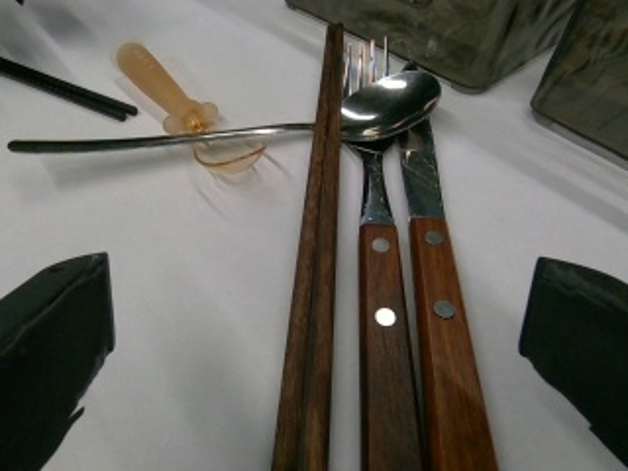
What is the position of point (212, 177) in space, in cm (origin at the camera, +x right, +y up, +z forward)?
(-4.3, 2.5, 17.9)

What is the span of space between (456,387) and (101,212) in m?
0.144

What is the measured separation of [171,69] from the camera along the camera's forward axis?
234mm

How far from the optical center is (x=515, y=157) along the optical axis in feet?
0.605

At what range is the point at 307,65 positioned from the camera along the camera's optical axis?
0.230 metres

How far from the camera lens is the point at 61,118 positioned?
0.208m

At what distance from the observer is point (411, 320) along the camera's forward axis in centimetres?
13.7

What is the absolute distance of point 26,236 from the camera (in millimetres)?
161

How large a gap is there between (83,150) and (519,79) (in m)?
0.206

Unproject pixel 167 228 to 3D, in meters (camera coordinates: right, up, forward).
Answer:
(-0.057, 0.003, 0.162)

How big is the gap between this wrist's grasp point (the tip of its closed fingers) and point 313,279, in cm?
2.9

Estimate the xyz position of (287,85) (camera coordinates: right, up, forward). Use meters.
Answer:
(-0.014, 0.078, 0.220)

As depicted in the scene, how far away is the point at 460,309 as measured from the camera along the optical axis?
0.131 meters

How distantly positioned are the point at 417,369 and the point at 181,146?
0.138 metres

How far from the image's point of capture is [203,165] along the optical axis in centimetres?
18.4

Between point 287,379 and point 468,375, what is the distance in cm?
4.9

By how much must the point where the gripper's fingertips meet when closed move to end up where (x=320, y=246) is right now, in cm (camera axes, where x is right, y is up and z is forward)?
(0.4, 0.3, 3.5)

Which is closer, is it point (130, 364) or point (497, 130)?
point (130, 364)

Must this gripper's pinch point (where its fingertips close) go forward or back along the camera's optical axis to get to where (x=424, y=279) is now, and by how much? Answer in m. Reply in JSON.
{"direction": "forward", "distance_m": 0.024}

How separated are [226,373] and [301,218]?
65 mm

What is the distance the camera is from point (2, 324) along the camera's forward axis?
5.1 centimetres

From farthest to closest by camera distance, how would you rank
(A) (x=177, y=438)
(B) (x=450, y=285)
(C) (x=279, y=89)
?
(C) (x=279, y=89) > (B) (x=450, y=285) > (A) (x=177, y=438)

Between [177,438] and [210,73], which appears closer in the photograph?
[177,438]

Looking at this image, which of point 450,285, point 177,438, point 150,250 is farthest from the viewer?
point 150,250

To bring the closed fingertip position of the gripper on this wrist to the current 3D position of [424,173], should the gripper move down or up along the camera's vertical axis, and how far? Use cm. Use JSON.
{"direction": "up", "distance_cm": 3.1}

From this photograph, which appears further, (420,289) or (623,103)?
(623,103)

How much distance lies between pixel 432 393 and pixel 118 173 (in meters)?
0.152
